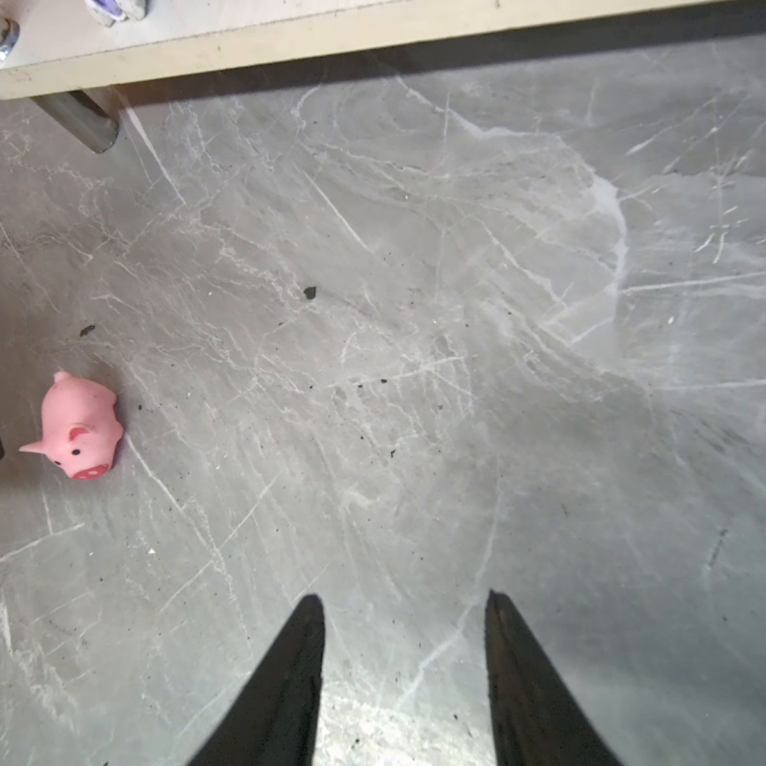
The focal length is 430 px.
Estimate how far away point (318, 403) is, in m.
0.196
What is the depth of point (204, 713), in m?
0.174
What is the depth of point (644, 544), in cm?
14.7
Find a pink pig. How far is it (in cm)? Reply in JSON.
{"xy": [83, 432], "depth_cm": 20.5}
